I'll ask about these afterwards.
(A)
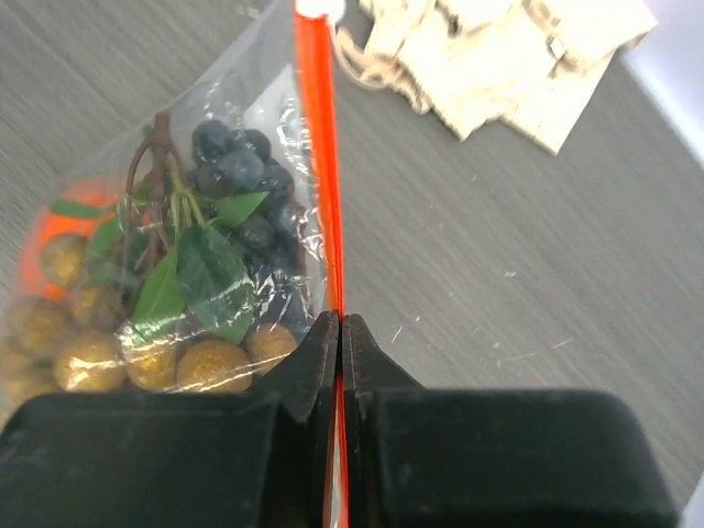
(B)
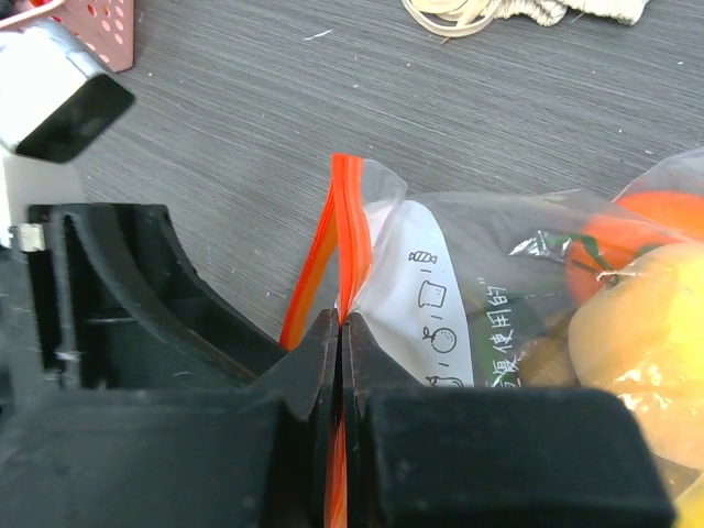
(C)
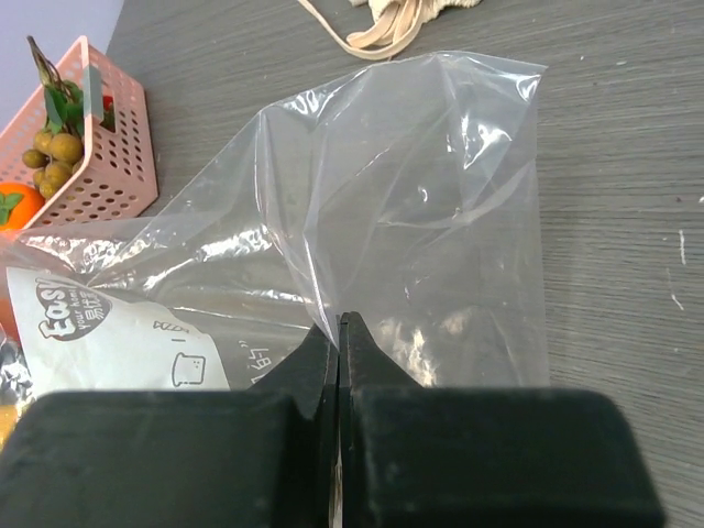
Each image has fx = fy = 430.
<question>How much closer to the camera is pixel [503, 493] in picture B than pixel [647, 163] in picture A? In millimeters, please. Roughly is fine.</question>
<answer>475</answer>
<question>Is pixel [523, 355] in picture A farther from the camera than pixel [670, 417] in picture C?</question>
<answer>yes</answer>
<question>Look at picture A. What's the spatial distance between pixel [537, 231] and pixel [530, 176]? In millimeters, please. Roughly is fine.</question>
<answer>58</answer>
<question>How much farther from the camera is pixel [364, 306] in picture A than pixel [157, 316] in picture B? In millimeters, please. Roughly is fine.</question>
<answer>234</answer>
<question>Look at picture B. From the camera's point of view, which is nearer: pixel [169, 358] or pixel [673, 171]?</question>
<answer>pixel [169, 358]</answer>
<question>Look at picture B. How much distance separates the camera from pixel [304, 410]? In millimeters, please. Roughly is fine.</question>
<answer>66</answer>
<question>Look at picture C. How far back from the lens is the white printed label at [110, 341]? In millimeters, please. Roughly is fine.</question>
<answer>139</answer>
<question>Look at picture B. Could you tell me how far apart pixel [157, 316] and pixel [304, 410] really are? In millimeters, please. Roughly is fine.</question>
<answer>98</answer>
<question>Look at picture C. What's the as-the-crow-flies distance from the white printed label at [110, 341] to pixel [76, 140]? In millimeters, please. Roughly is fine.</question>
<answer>368</answer>
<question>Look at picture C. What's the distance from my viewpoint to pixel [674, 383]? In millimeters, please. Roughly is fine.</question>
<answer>192</answer>
